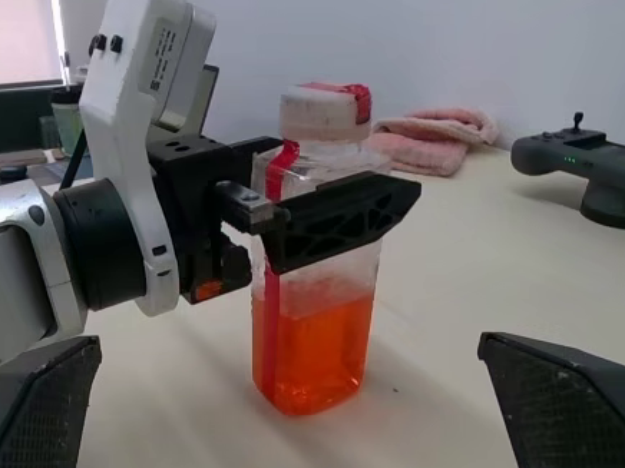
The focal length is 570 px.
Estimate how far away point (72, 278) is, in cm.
19.3
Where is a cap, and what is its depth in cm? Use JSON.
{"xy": [317, 110], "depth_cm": 22.0}
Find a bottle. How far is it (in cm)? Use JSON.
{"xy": [314, 311], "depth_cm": 26.0}
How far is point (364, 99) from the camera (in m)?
0.221
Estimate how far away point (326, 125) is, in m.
0.221
